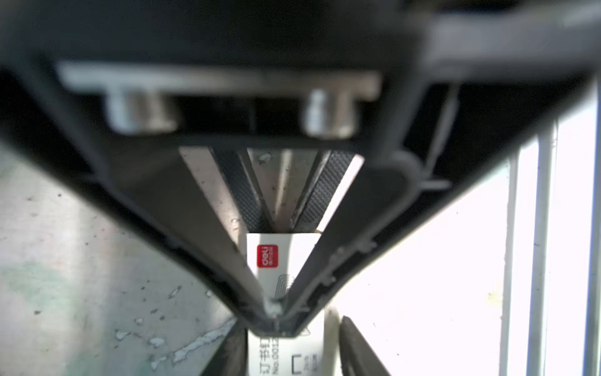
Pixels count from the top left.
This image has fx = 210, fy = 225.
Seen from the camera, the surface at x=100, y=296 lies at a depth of 9.5 cm.
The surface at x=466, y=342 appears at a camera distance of 10.2 cm.
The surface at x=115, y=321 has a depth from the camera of 9.5 cm.
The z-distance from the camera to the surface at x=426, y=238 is 10.1 cm.
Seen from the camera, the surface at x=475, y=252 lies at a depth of 10.2 cm.
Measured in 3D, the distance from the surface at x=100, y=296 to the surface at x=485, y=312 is 18.2 cm.
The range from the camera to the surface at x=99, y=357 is 9.5 cm.
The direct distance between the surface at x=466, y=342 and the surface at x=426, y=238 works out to 5.1 cm.
